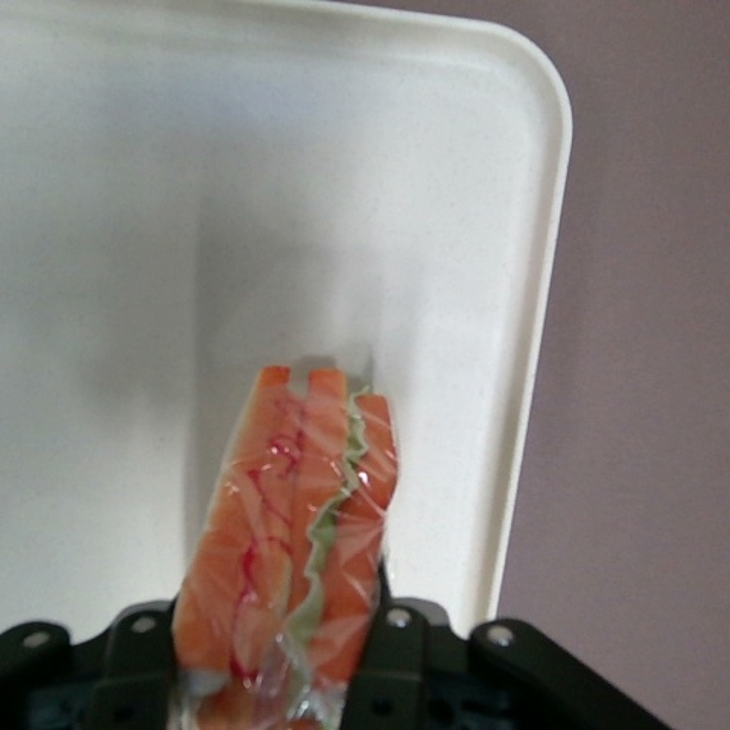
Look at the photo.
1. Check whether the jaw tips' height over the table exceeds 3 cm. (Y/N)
Y.
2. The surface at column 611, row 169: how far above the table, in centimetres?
Roughly 0.0 cm.
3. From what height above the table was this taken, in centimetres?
Roughly 20.9 cm.
